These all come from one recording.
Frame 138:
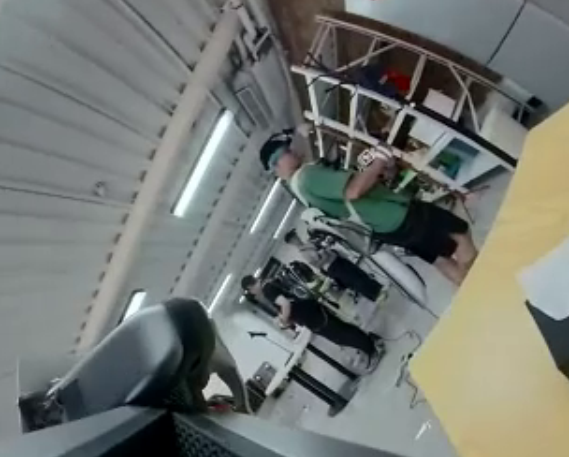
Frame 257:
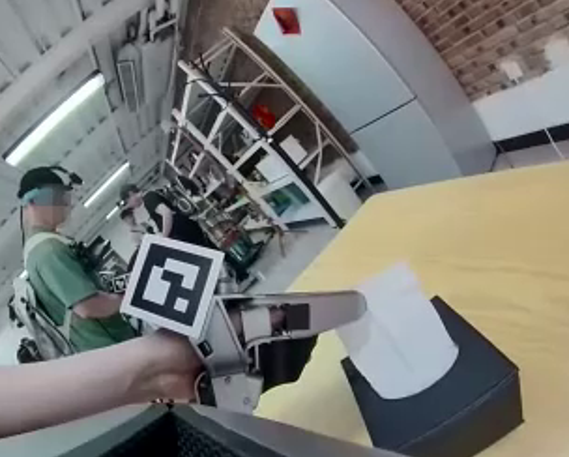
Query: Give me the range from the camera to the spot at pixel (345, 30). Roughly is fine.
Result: around 4ft
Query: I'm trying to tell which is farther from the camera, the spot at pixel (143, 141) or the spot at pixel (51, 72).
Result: the spot at pixel (143, 141)
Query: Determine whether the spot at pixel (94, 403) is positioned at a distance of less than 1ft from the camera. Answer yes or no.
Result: yes
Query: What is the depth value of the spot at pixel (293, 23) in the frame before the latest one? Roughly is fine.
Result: around 9ft
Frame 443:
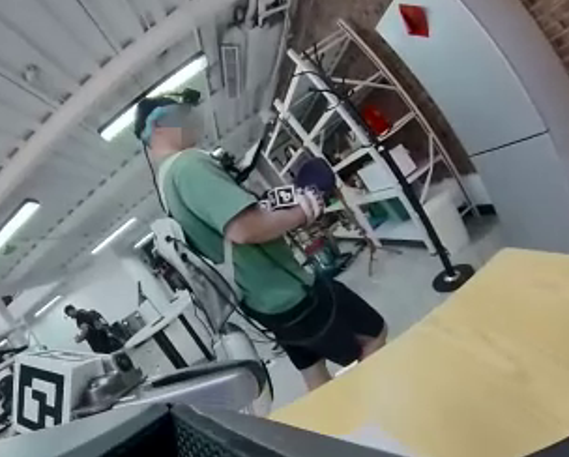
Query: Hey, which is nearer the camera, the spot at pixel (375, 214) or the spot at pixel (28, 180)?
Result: the spot at pixel (28, 180)
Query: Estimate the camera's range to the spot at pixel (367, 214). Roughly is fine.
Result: around 12ft
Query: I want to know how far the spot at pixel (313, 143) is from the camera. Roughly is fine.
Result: around 10ft
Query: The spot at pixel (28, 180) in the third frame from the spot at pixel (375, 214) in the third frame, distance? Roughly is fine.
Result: around 13ft
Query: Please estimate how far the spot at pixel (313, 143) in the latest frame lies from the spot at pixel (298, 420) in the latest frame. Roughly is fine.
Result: around 10ft
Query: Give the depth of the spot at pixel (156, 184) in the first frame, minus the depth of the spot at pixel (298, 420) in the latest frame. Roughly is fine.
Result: 7ft
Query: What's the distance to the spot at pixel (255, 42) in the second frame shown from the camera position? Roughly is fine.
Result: around 8ft
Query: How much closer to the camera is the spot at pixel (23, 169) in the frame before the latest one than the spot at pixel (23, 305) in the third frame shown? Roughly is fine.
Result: 2ft
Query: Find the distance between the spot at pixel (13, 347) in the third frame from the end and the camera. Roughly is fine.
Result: around 5ft
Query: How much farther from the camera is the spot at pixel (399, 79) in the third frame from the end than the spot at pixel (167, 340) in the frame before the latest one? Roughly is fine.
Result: 7ft
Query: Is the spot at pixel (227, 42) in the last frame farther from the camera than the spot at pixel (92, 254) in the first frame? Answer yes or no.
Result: yes
